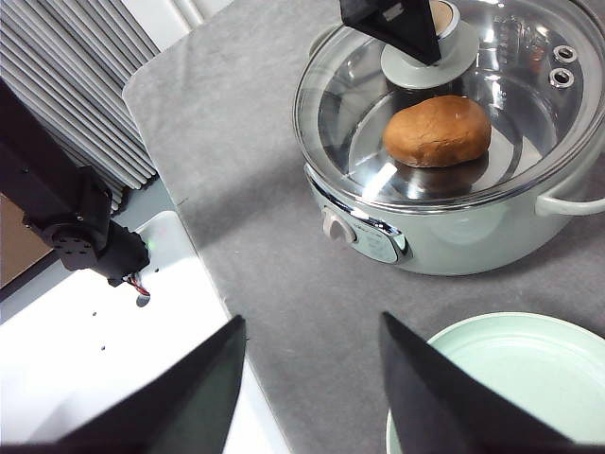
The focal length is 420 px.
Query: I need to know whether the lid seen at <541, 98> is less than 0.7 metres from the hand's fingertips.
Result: Yes
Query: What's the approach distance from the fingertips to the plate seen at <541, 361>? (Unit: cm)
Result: 17 centimetres
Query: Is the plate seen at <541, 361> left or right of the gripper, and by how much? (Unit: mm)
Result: 184 millimetres to the right
